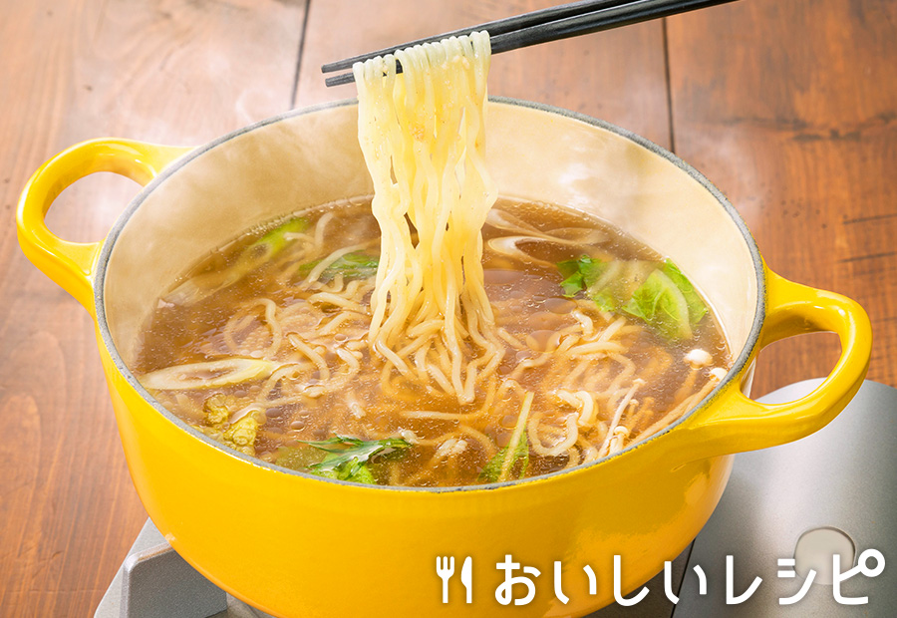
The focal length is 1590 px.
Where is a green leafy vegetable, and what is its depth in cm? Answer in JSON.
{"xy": [352, 457], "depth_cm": 51.3}
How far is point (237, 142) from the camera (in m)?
0.603
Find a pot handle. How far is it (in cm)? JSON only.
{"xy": [804, 411], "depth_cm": 47.4}
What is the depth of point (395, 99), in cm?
56.4
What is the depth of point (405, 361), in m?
0.575
